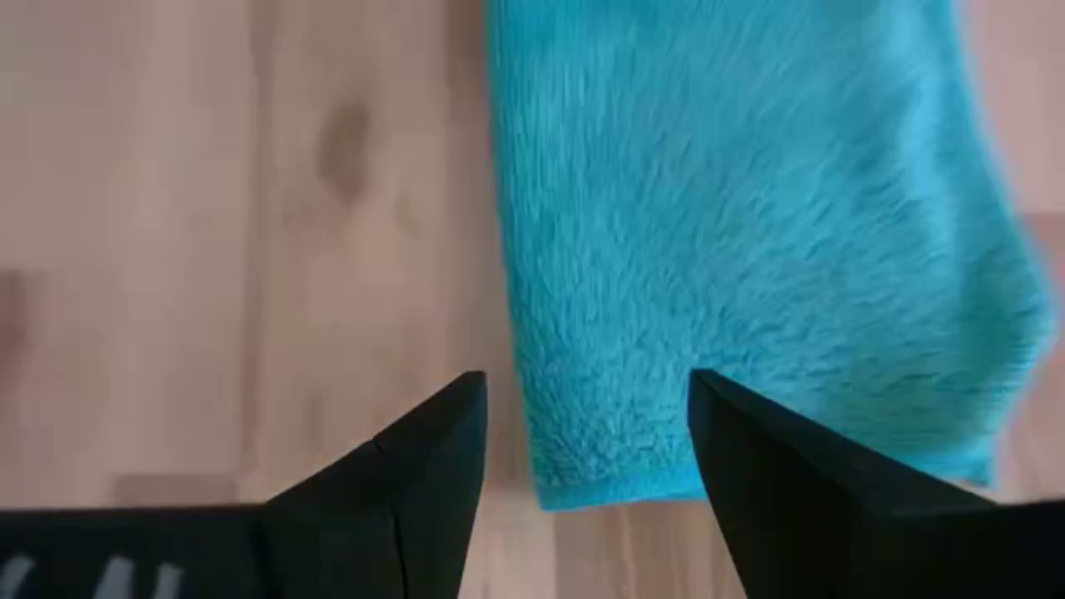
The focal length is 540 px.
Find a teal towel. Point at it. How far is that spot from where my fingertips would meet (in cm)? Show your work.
Where the fingertips would meet: at (594, 394), depth ≈ 10.9 cm
Teal towel: at (762, 233), depth ≈ 16.2 cm
Forward = object depth − fingertip depth = 16.2 − 10.9 = 5.3 cm
Right of the fingertips ≈ 5.6 cm
Down from the fingertips ≈ -3.9 cm
Straight-line distance = √(forward² + right² + down²) = √(5.3² + 5.6² + (-3.9)²) = 8.6 cm
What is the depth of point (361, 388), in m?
0.16
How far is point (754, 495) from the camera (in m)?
0.08
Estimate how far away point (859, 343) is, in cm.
15.7
